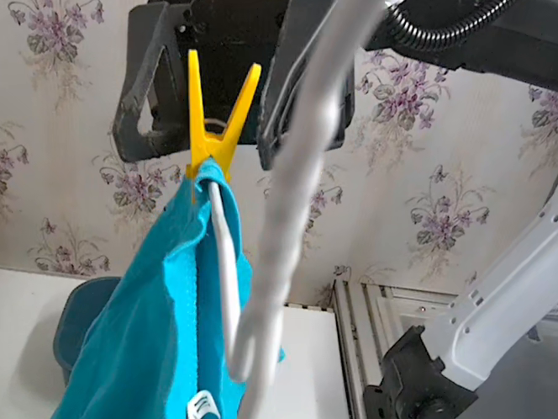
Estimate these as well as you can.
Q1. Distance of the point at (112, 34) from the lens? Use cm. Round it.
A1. 73 cm

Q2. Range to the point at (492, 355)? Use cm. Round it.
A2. 51 cm

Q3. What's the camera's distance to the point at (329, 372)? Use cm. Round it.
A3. 72 cm

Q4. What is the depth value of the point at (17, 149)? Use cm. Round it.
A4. 79 cm

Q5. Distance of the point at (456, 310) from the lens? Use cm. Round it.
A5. 53 cm

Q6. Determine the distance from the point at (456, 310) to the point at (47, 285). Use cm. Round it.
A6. 54 cm

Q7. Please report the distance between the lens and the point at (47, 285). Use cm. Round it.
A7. 76 cm

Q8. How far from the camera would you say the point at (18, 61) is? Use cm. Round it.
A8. 74 cm

